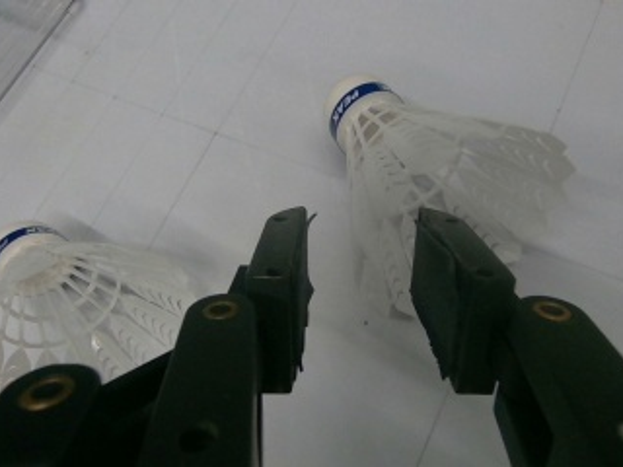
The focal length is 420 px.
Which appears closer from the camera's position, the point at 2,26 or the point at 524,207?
the point at 524,207

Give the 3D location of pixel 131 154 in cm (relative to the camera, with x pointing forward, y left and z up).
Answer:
(18.5, 7.7, 3.4)

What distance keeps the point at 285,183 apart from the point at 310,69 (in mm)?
53

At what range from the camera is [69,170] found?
19.0 cm

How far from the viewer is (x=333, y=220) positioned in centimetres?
15.2

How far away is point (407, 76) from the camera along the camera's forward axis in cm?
16.4

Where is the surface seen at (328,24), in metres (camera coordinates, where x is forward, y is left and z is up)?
(0.182, -0.007, 0.090)

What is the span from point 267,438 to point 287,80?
13.6 cm

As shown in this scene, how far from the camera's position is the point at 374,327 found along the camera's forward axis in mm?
136

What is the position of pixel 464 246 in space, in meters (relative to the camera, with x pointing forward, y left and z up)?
(0.086, -0.031, -0.003)

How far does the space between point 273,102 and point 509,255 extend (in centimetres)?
10.9

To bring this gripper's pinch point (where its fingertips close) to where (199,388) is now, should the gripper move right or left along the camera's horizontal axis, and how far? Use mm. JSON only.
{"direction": "left", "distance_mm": 29}

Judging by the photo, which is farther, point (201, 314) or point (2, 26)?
point (2, 26)

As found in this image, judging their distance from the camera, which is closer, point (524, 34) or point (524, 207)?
point (524, 207)

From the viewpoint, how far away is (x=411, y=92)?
16.1cm

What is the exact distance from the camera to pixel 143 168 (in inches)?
7.10

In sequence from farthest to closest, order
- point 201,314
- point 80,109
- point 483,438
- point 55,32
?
point 55,32 > point 80,109 > point 483,438 > point 201,314

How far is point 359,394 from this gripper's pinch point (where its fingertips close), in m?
0.045

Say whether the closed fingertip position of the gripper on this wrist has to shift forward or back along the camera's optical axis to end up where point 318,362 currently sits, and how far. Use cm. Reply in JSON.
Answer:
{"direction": "forward", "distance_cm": 2.5}

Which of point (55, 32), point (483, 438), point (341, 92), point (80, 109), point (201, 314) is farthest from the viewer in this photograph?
point (55, 32)

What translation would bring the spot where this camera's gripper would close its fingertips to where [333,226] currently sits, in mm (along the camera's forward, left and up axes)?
(39, 5, 11)

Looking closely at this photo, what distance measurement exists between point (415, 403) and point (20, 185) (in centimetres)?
19.1

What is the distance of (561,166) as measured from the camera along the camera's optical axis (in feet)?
0.450

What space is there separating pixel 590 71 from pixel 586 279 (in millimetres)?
77

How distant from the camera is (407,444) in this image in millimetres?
123

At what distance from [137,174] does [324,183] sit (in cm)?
8.1

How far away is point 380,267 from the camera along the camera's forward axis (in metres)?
0.141
